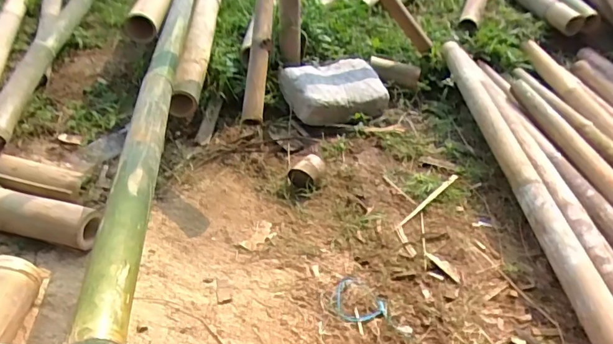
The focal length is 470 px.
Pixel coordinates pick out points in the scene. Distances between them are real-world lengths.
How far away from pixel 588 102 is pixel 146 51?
3.816 feet

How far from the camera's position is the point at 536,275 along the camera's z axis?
0.844m

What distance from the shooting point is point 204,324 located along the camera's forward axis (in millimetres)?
708

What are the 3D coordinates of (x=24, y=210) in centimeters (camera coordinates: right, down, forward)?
(-48.8, 6.7, 81.5)

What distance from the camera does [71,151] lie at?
3.472ft

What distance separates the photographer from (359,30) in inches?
56.63

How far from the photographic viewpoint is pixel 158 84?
0.869 m

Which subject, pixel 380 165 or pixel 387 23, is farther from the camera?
pixel 387 23

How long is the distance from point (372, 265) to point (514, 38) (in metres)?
1.013

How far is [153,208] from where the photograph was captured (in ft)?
3.022

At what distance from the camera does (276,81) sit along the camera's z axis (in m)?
1.199

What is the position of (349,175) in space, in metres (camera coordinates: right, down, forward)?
(0.093, 0.007, 1.027)

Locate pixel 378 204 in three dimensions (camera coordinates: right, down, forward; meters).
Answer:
(0.150, 0.068, 0.978)

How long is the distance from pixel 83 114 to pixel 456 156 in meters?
0.894

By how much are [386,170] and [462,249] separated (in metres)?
0.251

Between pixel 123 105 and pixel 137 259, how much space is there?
27.73 inches

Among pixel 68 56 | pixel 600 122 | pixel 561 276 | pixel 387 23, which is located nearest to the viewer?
pixel 561 276

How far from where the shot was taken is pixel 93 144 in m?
1.052

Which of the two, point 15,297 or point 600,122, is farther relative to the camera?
point 600,122

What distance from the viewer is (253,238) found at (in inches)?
34.34

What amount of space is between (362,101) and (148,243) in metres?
0.617

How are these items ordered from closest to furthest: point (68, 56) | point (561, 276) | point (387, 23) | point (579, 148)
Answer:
point (561, 276)
point (579, 148)
point (68, 56)
point (387, 23)
